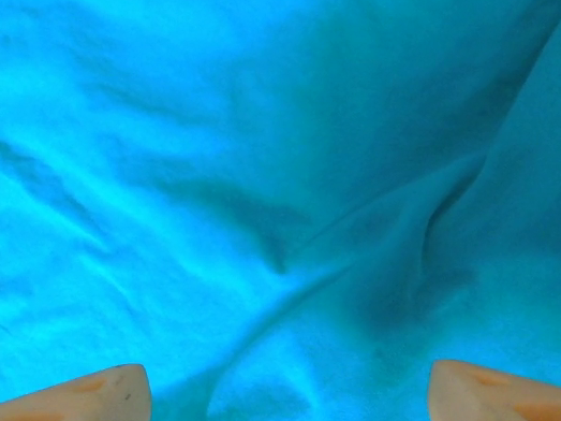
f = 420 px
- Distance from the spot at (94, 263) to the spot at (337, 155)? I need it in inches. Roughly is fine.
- 5in
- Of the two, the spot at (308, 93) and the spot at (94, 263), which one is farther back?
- The spot at (94, 263)
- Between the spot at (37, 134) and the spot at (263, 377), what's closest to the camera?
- The spot at (263, 377)
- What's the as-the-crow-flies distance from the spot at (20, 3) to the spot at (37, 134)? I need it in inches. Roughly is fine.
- 3in
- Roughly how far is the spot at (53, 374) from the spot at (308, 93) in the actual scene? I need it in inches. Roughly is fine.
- 7in
